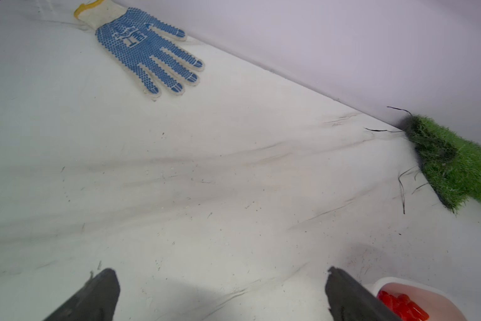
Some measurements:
Question: What's the camera's distance to the blue-dotted white knit glove? [millimetres] Roughly is fine. Use a full sentence.
Answer: The blue-dotted white knit glove lies at roughly 373 millimeters from the camera.

Question: Is the blue-dotted white knit glove positioned to the left or right of the gripper in this frame? Use a full sentence.
Answer: From the hand's current position, the blue-dotted white knit glove is to the left.

Question: In the image seen by the wrist camera, must the arm shift upward or downward to aim at the blue-dotted white knit glove? Use a full sentence.
Answer: Pointing the TCP at the blue-dotted white knit glove means moving it in the image up.

